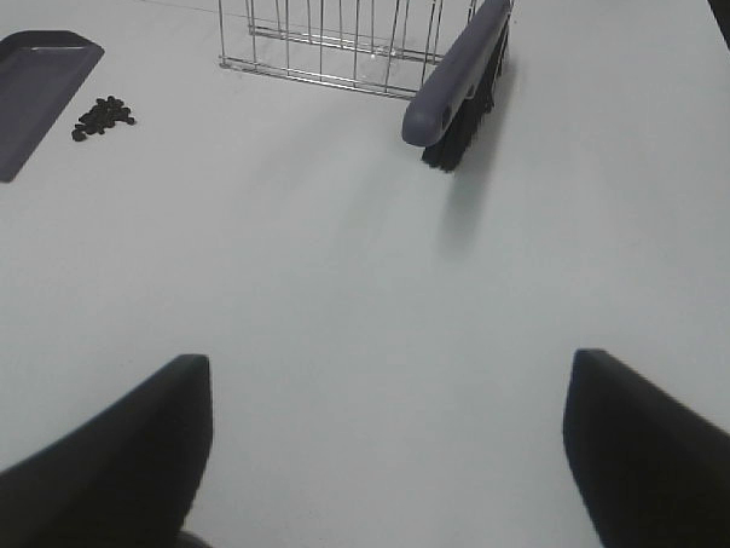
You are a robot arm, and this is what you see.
The axial distance from the jaws to the brush handle is 34 cm.
In the wrist camera view, aligning the jaws with the brush handle takes a move of 5 cm right and 2 cm up.
